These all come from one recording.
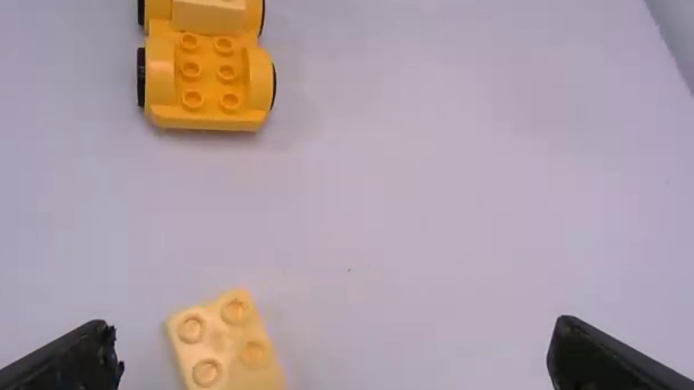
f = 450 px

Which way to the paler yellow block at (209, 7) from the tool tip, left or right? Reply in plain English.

Left.

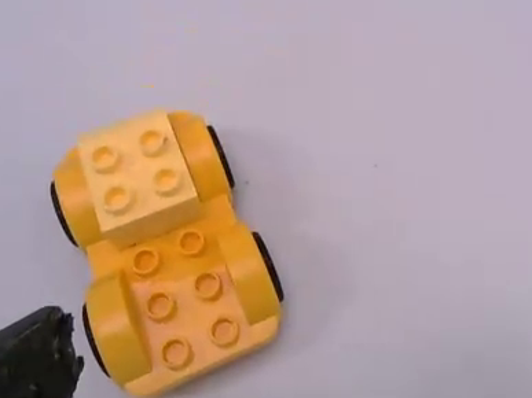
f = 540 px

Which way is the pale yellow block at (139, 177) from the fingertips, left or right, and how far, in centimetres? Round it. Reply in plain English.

Looks like 6 centimetres to the left.

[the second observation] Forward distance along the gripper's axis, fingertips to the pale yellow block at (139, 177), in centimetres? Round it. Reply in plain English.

Approx. 8 centimetres.

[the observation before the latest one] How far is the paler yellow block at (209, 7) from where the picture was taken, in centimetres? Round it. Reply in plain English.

About 20 centimetres from the camera.

